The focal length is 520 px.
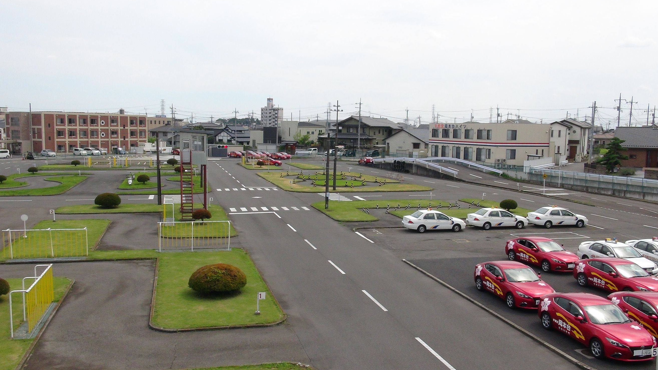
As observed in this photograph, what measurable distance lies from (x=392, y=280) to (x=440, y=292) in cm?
234

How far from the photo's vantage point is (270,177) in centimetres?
6838

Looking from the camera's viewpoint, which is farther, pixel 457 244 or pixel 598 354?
pixel 457 244

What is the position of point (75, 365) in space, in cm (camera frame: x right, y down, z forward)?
(-689, 491, 1396)

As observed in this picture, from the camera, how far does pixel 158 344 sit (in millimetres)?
15559

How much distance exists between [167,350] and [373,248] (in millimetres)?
16125

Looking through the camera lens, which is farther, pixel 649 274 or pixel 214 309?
pixel 649 274

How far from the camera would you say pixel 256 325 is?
56.0 ft

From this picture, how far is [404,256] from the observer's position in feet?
91.0

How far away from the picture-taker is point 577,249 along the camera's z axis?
30.7m

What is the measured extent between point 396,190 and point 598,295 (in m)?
37.0

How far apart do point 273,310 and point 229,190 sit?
37.3 metres

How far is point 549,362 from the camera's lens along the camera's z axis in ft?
49.9

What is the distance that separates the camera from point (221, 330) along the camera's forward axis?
1672cm

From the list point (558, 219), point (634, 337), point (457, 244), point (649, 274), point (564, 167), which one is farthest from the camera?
point (564, 167)

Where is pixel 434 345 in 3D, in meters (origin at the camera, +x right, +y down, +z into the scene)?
(3.25, 4.95, 16.06)

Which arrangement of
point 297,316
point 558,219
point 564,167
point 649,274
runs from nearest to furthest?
point 297,316
point 649,274
point 558,219
point 564,167

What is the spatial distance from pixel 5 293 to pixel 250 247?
12.7m

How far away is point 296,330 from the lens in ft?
55.9

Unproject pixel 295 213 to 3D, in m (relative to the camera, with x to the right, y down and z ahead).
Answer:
(-2.62, 2.23, 41.16)

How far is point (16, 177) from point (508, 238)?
56018 mm

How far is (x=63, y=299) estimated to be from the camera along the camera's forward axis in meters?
19.2

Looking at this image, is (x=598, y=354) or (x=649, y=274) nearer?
(x=598, y=354)
